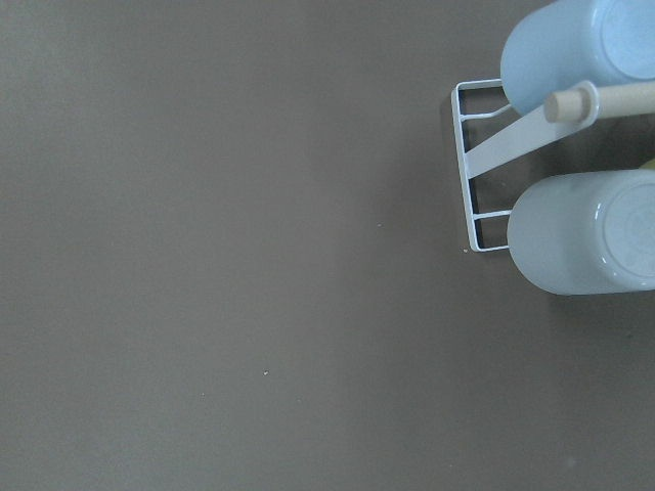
- Determine the additional camera distance of pixel [326, 227] over the white rack at [498, 150]. [cm] Leave out the unit.
= 7.2
- I'm wondering how far pixel [86, 29] is from pixel [209, 145]. [cm] Leave out the unit.
= 13.3
- Along the viewing direction, how far away is pixel [86, 29] (cm)? Leave out the unit.
= 37.1
- So how far away from us is pixel [490, 107] in this picture (cm)? Leave out the unit.
= 37.7
- For this image, determine the depth of pixel [209, 145]. [cm] Leave out the unit.
= 37.2
- Give me the direct distance from the white rack at [498, 150] to pixel [534, 47]. [cm] Leave out the unit.
= 6.5
- what is distance of pixel [36, 264] to the camera
[cm] Leave out the unit.
= 36.9
